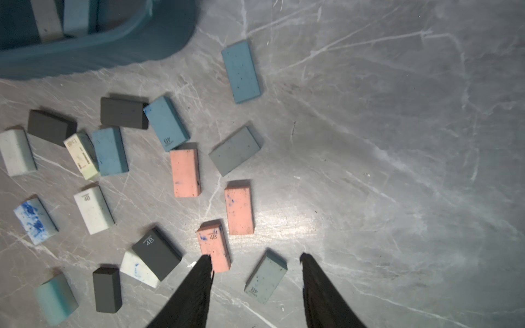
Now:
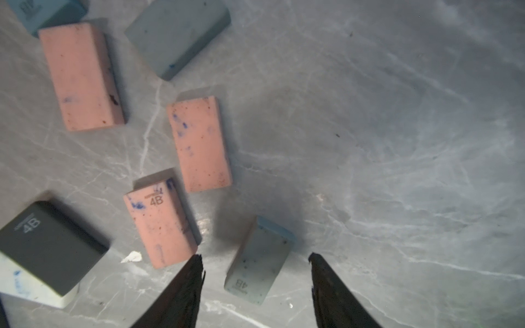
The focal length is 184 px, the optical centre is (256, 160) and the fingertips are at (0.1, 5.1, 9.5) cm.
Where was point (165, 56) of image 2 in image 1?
[226, 167]
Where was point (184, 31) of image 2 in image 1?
[237, 157]
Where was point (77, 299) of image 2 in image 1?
[160, 284]
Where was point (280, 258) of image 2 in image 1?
[278, 278]
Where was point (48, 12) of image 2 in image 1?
[175, 143]
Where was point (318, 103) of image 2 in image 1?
[305, 193]
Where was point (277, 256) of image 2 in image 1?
[276, 277]
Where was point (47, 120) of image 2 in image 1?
[162, 186]
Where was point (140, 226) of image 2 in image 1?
[203, 249]
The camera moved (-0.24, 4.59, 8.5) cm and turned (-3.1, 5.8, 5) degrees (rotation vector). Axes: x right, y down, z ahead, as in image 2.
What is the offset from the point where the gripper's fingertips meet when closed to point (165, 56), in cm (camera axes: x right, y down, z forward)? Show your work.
In image 1: (226, 167)
Lens distortion: small, but non-square pixels can throw off triangulation
Depth by eye ≈ 8.7 cm
Right of the camera ≈ -4.3 cm
Down from the camera ≈ -4.6 cm
Offset = (right, down, depth) - fingertips = (-4.3, -4.6, 8.7) - (0.1, 5.1, 9.5) = (-4.4, -9.7, -0.8) cm
Would closing now pinch that exact spot? no
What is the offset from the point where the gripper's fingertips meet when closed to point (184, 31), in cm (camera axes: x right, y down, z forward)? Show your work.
In image 1: (237, 157)
Lens distortion: small
With the camera's turn undone = (237, 157) rotated by (3.1, -5.8, -5) degrees = (217, 149)
Parallax in y = 149 - 31 = 118 px
Pixels from centre = 149 - 160 = -11 px
Depth = (focal length × move down - pixels from centre × move ahead) / parallax = (184 × 4.59 - (-11) × 8.5) / 118 = (844.56 - (-93.5)) / 118 = 938.06 / 118 = 7.9 cm
Right of the camera ≈ -3.1 cm
Down from the camera ≈ -5.2 cm
Offset = (right, down, depth) - fingertips = (-3.1, -5.2, 7.9) - (0.1, 5.1, 9.5) = (-3.2, -10.3, -1.6) cm
Would closing now pinch that exact spot? no
